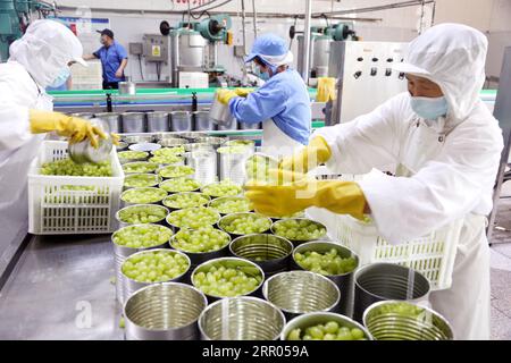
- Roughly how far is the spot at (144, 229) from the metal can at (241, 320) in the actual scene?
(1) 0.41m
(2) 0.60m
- (1)
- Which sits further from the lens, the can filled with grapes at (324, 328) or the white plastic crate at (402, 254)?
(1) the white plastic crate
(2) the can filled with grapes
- (1)
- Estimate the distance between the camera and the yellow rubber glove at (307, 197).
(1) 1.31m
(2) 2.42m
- (1)
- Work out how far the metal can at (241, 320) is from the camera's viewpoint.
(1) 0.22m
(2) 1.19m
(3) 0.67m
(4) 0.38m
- (2)
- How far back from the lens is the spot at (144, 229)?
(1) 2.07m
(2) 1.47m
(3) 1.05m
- (2)
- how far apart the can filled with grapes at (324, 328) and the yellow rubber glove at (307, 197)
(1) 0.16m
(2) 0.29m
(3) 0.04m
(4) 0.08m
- (2)
